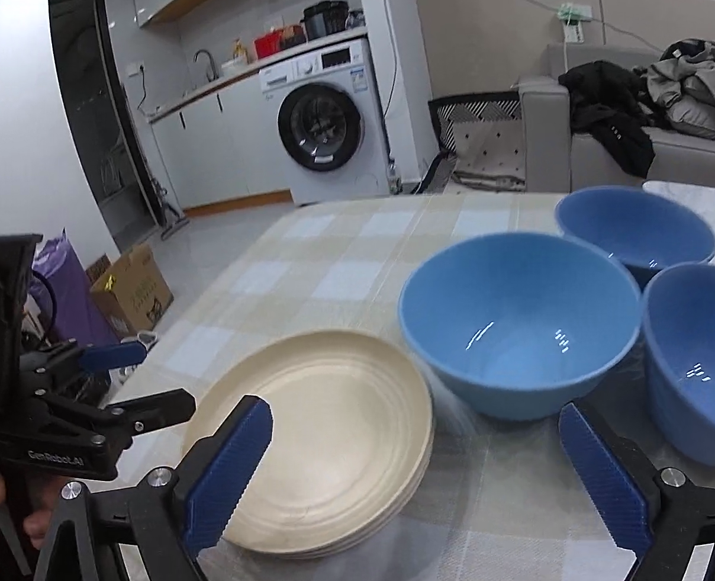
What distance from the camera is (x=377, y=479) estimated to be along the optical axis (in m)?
0.25

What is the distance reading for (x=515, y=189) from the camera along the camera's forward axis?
1.77m

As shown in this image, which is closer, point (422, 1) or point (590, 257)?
point (590, 257)

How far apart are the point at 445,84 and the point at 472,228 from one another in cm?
199.0

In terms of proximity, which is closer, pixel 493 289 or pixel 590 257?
pixel 590 257

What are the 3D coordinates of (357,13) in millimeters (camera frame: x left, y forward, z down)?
(69, 1572, -1521)

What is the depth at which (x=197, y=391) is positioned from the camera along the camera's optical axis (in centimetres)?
39.0

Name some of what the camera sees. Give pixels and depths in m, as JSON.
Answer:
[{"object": "plates", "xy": [328, 449], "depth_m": 0.278}]

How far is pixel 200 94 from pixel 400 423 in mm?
2647

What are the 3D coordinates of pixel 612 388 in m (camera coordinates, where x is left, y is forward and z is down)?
(-0.215, 0.245, 0.084)

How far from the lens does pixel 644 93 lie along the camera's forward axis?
120.2 cm

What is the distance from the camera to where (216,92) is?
6.681 ft

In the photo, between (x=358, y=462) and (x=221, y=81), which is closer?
(x=358, y=462)

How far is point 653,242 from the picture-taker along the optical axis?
323 mm

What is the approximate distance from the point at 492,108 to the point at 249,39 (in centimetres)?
194.4

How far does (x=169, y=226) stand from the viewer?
9.022 feet

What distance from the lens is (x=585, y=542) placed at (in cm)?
16.1

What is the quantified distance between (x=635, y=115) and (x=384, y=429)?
1732 mm
